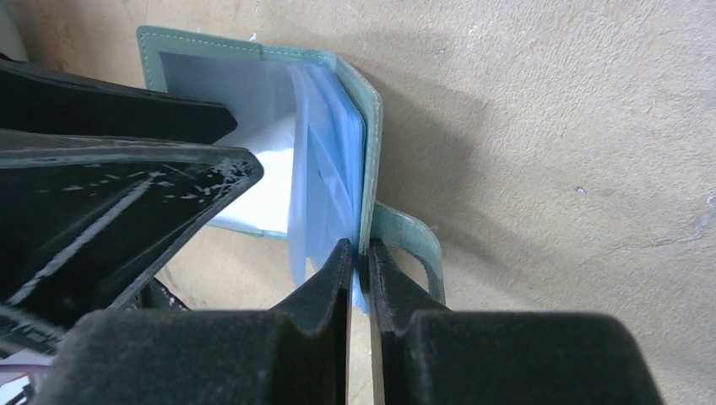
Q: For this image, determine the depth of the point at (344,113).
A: 12.6 centimetres
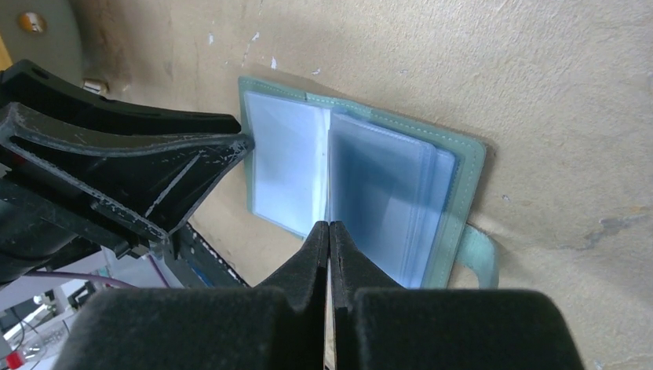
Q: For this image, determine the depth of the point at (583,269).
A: 12.9 centimetres
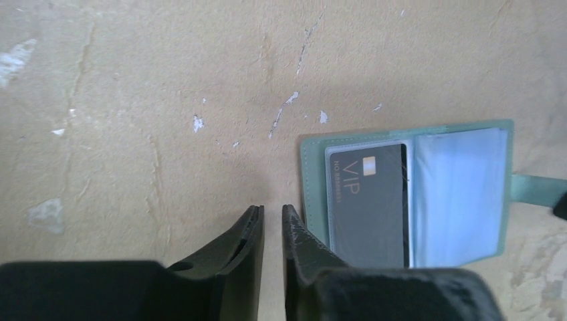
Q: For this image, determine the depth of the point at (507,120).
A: 20.7 centimetres
